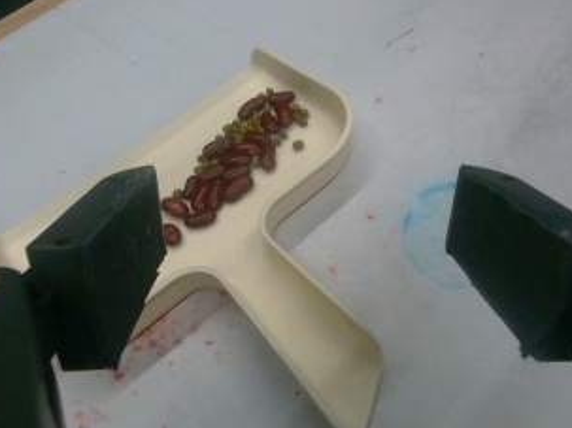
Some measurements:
I need to know: is point (129, 183) over 0.05m from the camera? (yes/no)
Yes.
Depth estimate for point (91, 244), please.
Approximately 0.075m.
Need the farther of point (85, 223) and point (361, 210) from the camera.
Point (361, 210).
Is point (252, 257) nearer than 0.09m to the camera or not? (yes/no)
No.
What distance separates point (185, 353) from point (361, 210)?
Approximately 0.092m.
